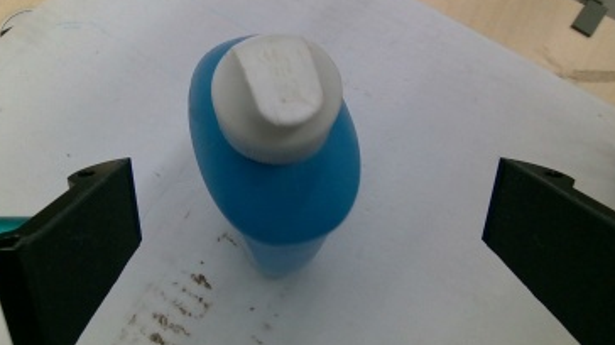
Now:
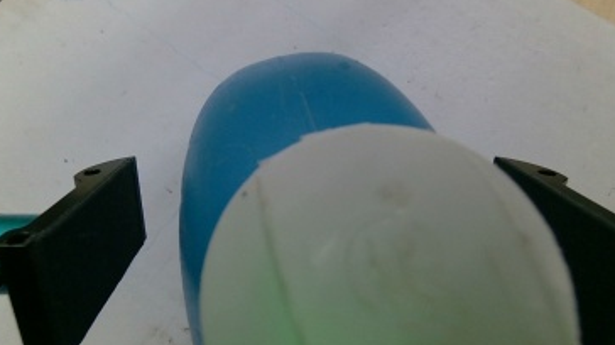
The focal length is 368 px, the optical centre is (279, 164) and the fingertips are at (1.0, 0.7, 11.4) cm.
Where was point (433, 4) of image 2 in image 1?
[360, 26]
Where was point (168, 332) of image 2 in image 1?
[161, 286]
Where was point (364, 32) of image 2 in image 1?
[309, 48]
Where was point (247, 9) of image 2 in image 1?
[217, 33]
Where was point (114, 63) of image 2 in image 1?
[108, 77]
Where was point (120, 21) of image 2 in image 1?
[112, 44]
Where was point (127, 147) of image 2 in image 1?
[124, 143]
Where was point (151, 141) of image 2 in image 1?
[143, 137]
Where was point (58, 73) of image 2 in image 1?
[60, 86]
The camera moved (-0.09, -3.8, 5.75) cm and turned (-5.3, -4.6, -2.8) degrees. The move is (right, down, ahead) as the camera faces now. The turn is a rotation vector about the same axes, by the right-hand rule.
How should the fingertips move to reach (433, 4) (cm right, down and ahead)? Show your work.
Match in image 1: (360, 26)
Lens distortion: small
With the camera's turn undone = (360, 26) rotated by (5.3, 4.6, 2.8) degrees = (404, -13)
Shift in x = 404 − 433 = -29 px
Pixels from centre = 404 − 279 = 125 px
Depth = (focal length × move right − pixels from centre × move ahead) ÷ shift = (368 × (-0.09) − 125 × 5.75) ÷ (-29) = (-33.12 − 718.75) ÷ (-29) = -751.87 ÷ (-29) = 25.9 cm
Right of the camera ≈ 11.0 cm
Down from the camera ≈ -11.4 cm
Offset = (right, down, depth) − fingertips = (11.0, -11.4, 25.9) − (1.0, 0.7, 11.4) = (10.0, -12.1, 14.5) cm
Between the fingers? no
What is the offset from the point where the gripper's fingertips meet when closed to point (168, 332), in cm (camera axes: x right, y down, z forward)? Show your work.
Match in image 1: (161, 286)
Lens distortion: small
With the camera's turn undone = (161, 286) rotated by (5.3, 4.6, 2.8) degrees = (191, 242)
Shift in y = 242 − 332 = -90 px
Pixels from centre = 242 − 164 = 78 px
Depth = (focal length × move down − pixels from centre × move ahead) ÷ shift = (368 × (-3.8) − 78 × 5.75) ÷ (-90) = (-1398.4 − 448.5) ÷ (-90) = -1846.9 ÷ (-90) = 20.5 cm
Right of the camera = (x − centre x) × depth ÷ focal length = (168 − 279) × 20.5 ÷ 368 = -6.2 cm
Down from the camera = (y − centre y) × depth ÷ focal length = (332 − 164) × 20.5 ÷ 368 = 9.4 cm
Offset = (right, down, depth) − fingertips = (-6.2, 9.4, 20.5) − (1.0, 0.7, 11.4) = (-7.2, 8.7, 9.1) cm
Between the fingers? no
